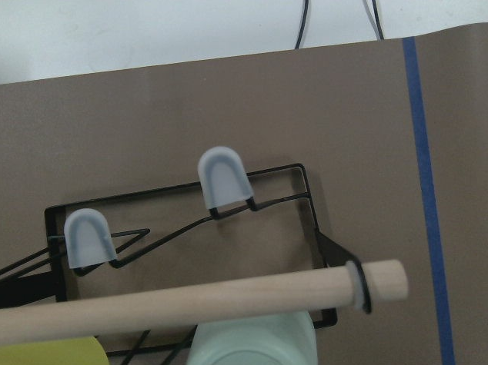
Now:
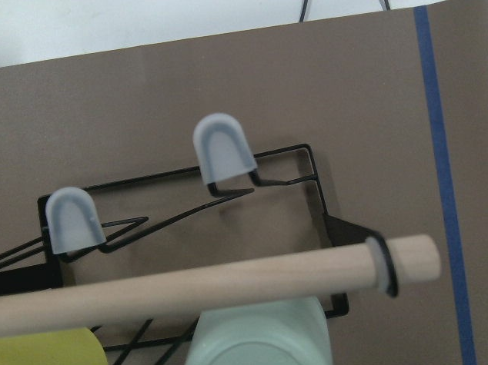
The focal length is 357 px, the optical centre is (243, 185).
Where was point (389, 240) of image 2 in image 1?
[365, 264]
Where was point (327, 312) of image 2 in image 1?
[317, 322]
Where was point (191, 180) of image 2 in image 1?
[191, 194]
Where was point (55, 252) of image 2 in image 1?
[70, 267]
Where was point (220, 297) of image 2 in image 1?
[219, 311]
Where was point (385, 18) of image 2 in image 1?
[376, 47]
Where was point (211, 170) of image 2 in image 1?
[213, 197]
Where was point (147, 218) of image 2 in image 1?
[149, 230]
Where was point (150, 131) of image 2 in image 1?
[153, 147]
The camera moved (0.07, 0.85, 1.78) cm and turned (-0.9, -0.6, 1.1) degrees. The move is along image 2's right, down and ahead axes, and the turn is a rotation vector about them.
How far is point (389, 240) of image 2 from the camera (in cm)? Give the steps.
Same point in image 1: (365, 264)
Lens distortion: small
Without the rotation = (365, 264) rotated by (0.9, 0.6, -1.1) degrees = (370, 256)
Shift in x = 370 − 389 = -19 px
Pixels from centre = 370 − 243 = 127 px
Depth = (focal length × move right − pixels from centre × move ahead) / shift = (357 × 0.07 − 127 × 1.78) / (-19) = (24.99 − 226.06) / (-19) = -201.07 / (-19) = 10.6 cm
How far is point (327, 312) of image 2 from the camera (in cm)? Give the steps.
Same point in image 1: (317, 322)
Lens distortion: small
Without the rotation = (317, 322) rotated by (0.9, 0.6, -1.1) degrees = (323, 314)
Shift in x = 323 − 327 = -4 px, too small to triangulate
Depth by eye ≈ 27.5 cm
